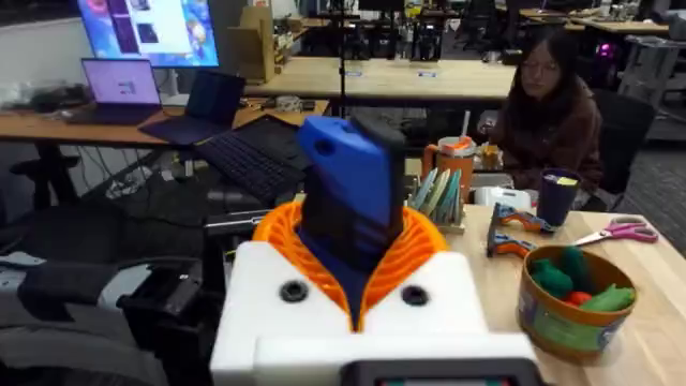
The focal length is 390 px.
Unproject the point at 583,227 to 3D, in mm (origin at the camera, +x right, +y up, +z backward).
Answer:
(494, -84, -819)

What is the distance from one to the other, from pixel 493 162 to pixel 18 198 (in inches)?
97.01

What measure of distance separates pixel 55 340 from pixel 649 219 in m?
2.731

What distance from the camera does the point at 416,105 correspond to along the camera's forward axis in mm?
2452

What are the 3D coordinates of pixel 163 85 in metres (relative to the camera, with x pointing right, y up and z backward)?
(-1.046, 0.583, -2.231)

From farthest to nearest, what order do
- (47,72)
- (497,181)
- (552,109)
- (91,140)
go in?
(47,72) > (91,140) > (552,109) > (497,181)

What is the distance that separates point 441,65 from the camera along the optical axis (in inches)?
122.81

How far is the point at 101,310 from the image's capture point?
1.143 feet

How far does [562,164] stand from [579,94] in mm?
272

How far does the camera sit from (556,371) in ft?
1.708

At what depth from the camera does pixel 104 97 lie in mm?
2074

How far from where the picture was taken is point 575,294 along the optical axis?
1.844ft

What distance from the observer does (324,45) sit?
4.439 m

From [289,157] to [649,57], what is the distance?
362.0 cm

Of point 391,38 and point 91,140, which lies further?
point 391,38

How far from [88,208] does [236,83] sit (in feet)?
2.927

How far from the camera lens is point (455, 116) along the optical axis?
10.096 ft

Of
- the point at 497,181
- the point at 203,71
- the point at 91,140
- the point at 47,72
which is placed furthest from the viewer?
the point at 47,72

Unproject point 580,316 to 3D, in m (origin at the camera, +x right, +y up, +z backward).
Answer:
(0.293, -0.163, -0.492)

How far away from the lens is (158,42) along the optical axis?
6.713 feet

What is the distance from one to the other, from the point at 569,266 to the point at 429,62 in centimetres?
292.4

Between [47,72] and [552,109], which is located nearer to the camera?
[552,109]
